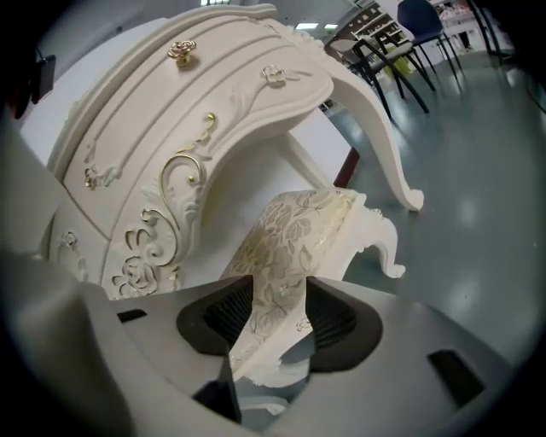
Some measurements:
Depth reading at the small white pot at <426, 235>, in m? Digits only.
Not found

